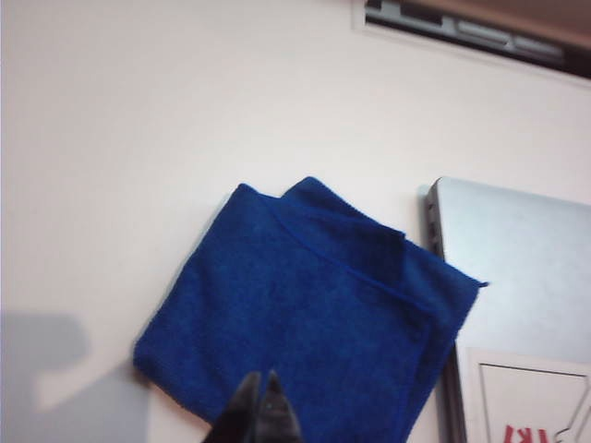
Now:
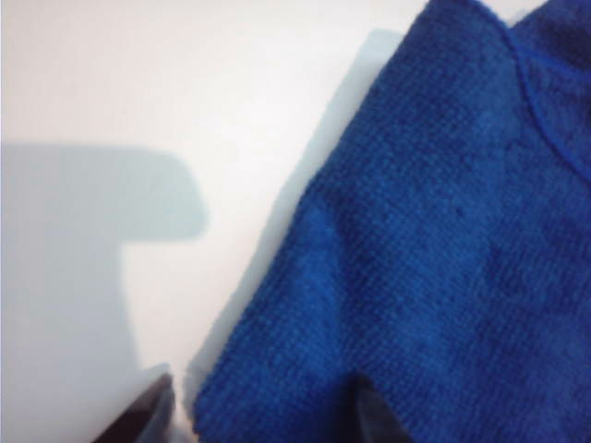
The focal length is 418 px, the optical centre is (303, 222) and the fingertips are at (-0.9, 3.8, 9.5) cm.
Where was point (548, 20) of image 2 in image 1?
[298, 188]
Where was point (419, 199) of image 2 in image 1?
[233, 259]
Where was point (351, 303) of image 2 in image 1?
[205, 303]
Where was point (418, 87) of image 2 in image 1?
[229, 218]
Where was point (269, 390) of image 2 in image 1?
[165, 340]
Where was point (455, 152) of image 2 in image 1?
[246, 240]
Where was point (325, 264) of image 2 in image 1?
[192, 288]
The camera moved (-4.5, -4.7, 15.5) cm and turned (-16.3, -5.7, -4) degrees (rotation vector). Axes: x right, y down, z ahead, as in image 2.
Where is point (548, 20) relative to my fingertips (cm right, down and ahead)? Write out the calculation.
In image 1: (298, 188)
Lens distortion: small
Corrected for the turn = (298, 188) rotated by (16.3, 5.7, 4) degrees = (348, 63)
Parallax in x = 348 - 548 = -200 px
Pixels from centre = 348 - 303 = 45 px
Depth = (focal length * move right - pixels from centre * move ahead) / parallax = (418 * (-4.5) - 45 * 15.5) / (-200) = (-1881 - 697.5) / (-200) = -2578.5 / (-200) = 12.9 cm
Right of the camera = (x - centre x) * depth / focal length = (548 - 303) * 12.9 / 418 = 7.6 cm
Down from the camera = (y - centre y) * depth / focal length = (20 - 222) * 12.9 / 418 = -6.2 cm
From the fingertips = (right, down, depth) - fingertips = (7.6, -6.2, 12.9) - (-0.9, 3.8, 9.5) = (8.5, -10.0, 3.4) cm
Would the fingertips close on that exact spot? no
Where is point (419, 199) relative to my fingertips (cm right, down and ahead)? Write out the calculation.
In image 1: (233, 259)
Lens distortion: small
Corrected for the turn = (233, 259) rotated by (16.3, 5.7, 4) degrees = (276, 136)
Parallax in x = 276 - 419 = -143 px
Pixels from centre = 276 - 303 = -27 px
Depth = (focal length * move right - pixels from centre * move ahead) / parallax = (418 * (-4.5) - (-27) * 15.5) / (-143) = (-1881 - (-418.5)) / (-143) = -1462.5 / (-143) = 10.2 cm
Right of the camera = (x - centre x) * depth / focal length = (419 - 303) * 10.2 / 418 = 2.8 cm
Down from the camera = (y - centre y) * depth / focal length = (199 - 222) * 10.2 / 418 = -0.6 cm
From the fingertips = (right, down, depth) - fingertips = (2.8, -0.6, 10.2) - (-0.9, 3.8, 9.5) = (3.7, -4.4, 0.7) cm
Would the fingertips close on that exact spot? no
